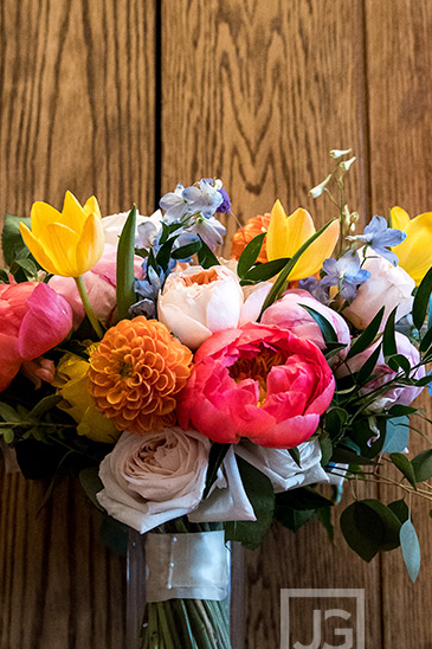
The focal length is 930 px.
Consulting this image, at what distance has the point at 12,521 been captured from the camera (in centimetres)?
99

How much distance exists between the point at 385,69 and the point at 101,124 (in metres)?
0.33

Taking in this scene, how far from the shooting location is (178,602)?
0.78m

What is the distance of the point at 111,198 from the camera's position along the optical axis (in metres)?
1.06

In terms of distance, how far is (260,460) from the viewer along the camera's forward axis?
2.44ft

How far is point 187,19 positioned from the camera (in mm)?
1091

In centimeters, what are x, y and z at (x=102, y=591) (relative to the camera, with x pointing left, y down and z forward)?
(12, 28, 98)

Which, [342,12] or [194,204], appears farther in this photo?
[342,12]

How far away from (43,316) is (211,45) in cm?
50

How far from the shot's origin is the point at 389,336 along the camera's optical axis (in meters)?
0.75

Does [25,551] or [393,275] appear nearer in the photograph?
[393,275]

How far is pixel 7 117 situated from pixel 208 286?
18.0 inches

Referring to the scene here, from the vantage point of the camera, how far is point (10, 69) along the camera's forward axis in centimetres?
108

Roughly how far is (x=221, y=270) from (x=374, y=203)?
364mm

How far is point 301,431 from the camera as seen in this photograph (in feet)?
2.25

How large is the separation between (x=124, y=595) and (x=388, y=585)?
0.28 m

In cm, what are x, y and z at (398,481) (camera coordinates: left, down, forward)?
(-20, 17, 101)

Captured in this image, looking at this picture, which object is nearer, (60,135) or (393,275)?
(393,275)

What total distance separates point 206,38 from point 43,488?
1.79 feet

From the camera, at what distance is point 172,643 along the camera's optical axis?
2.55 ft

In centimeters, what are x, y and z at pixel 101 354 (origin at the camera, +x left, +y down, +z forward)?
(9, 2, 71)
